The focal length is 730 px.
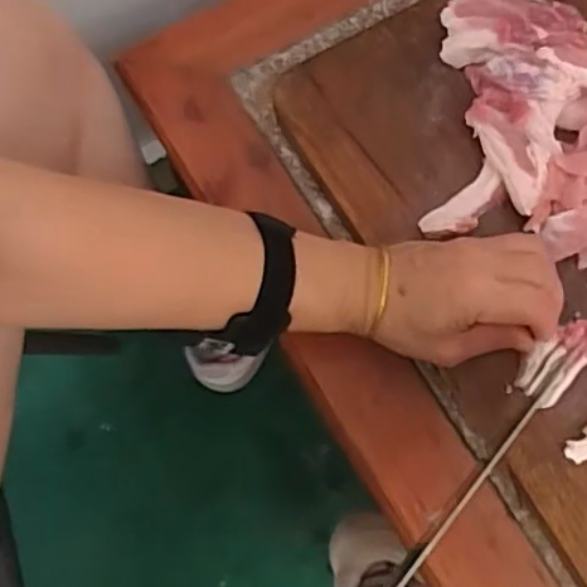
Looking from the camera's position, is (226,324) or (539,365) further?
(539,365)

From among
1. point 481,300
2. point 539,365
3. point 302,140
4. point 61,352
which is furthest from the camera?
point 61,352

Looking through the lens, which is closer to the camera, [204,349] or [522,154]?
[522,154]

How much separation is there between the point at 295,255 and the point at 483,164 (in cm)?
17.6

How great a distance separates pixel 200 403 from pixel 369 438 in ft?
1.68

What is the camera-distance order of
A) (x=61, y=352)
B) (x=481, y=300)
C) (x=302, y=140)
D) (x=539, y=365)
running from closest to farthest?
(x=481, y=300)
(x=539, y=365)
(x=302, y=140)
(x=61, y=352)

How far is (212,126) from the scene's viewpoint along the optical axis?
57.9 cm

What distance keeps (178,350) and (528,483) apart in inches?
23.74

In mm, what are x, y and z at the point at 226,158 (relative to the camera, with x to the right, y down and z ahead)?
(-52, -108, 574)

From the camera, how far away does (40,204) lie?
321 mm

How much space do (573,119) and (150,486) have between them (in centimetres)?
70.1

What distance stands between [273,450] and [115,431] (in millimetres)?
200

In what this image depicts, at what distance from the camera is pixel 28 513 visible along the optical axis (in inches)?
36.85

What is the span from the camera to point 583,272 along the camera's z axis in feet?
1.60

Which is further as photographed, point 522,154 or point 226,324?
point 522,154

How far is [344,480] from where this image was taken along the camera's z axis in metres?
0.98

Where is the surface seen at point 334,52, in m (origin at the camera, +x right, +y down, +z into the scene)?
(0.032, -0.192, 0.560)

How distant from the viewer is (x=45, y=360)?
956 millimetres

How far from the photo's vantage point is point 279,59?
23.26 inches

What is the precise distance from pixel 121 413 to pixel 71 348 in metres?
0.10

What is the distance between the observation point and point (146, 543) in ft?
3.14

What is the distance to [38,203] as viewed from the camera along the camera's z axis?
32.0 cm

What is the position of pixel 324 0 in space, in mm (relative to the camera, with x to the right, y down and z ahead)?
(27, -261, 622)
